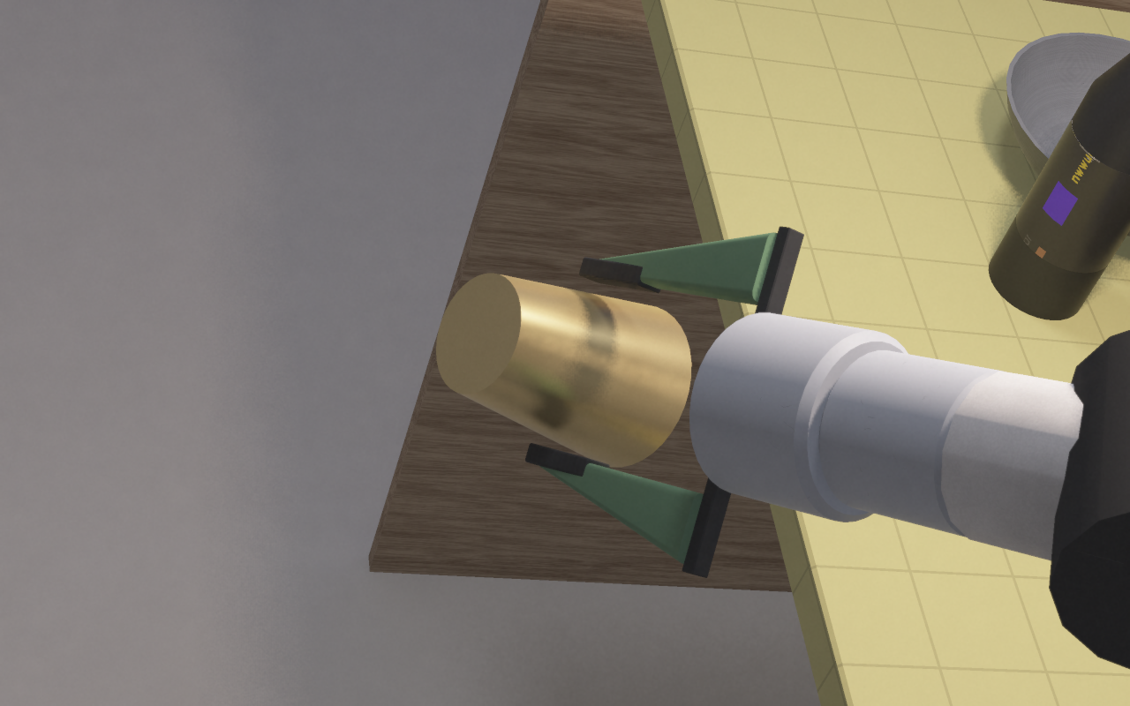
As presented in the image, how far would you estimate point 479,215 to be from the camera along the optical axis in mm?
1686

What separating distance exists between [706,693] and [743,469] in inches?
54.43

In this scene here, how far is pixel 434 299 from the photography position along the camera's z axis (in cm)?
233.3

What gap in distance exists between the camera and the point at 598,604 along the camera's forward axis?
2.084 metres

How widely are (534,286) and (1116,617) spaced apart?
29.2 cm

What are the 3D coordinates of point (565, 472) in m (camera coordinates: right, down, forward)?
(0.000, 0.048, 0.786)

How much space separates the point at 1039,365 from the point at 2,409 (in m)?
1.263

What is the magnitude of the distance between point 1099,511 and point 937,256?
24.71 inches

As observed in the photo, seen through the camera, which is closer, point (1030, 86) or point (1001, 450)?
point (1001, 450)

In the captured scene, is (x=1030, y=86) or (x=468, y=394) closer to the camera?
(x=468, y=394)

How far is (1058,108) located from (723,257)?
61.5cm

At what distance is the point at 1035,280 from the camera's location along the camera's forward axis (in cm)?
114.3

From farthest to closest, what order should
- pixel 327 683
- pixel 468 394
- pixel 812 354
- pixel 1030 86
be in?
pixel 327 683 → pixel 1030 86 → pixel 468 394 → pixel 812 354

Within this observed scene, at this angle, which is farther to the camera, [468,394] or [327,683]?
[327,683]

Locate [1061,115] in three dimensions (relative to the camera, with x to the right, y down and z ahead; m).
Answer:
(0.326, -0.156, 1.294)

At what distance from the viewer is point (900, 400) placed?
65.0 centimetres

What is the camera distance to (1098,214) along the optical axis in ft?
3.611

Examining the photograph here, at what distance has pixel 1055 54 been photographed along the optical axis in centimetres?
128.7

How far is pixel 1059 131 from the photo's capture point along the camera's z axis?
4.227 ft

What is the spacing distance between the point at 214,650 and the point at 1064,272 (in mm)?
1063

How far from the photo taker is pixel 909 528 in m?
1.015

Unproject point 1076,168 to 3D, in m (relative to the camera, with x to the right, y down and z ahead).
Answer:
(0.284, -0.102, 1.094)

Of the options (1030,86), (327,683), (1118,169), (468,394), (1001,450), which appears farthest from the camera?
(327,683)
